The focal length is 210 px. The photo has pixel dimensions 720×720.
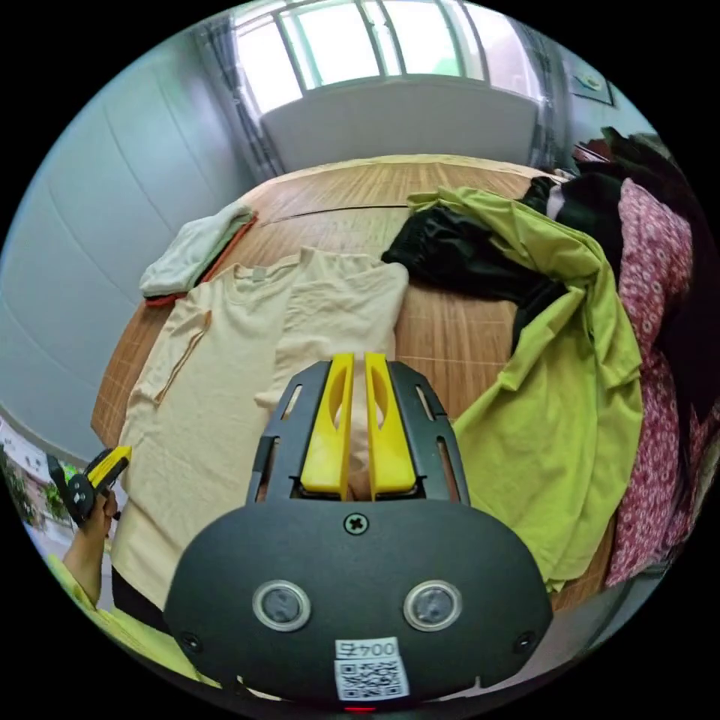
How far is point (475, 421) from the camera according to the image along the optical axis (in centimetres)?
17.5

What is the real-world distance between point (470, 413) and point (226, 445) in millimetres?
278

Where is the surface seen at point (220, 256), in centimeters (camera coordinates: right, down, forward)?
(-38.0, -29.6, 45.2)

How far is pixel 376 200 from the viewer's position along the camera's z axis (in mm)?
456

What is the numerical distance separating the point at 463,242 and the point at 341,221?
0.30 m

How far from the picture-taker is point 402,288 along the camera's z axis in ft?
0.88

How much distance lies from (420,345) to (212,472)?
30.6cm

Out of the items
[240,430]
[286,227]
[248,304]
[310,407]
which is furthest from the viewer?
[286,227]

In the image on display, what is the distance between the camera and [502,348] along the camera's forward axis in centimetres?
22.4

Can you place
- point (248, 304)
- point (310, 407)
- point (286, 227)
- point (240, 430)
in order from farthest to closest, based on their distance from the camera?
point (286, 227)
point (248, 304)
point (240, 430)
point (310, 407)

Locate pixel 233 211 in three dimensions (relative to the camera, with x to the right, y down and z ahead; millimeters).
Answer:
(-385, -467, 466)

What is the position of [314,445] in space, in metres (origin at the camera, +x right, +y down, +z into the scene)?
(-0.016, 0.028, 0.071)

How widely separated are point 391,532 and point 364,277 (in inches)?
11.88

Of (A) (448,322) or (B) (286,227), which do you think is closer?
(A) (448,322)

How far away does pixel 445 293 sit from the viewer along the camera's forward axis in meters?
0.28

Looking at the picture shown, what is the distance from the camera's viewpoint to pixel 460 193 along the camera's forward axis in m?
0.29

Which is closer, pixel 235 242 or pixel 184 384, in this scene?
pixel 184 384

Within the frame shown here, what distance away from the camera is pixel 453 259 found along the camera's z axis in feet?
0.85

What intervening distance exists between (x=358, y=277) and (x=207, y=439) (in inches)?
12.29

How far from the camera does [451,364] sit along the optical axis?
0.23 metres

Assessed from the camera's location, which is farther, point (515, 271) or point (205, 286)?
point (205, 286)

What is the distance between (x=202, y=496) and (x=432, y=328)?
37.0 centimetres

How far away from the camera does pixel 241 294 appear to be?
35.3 centimetres
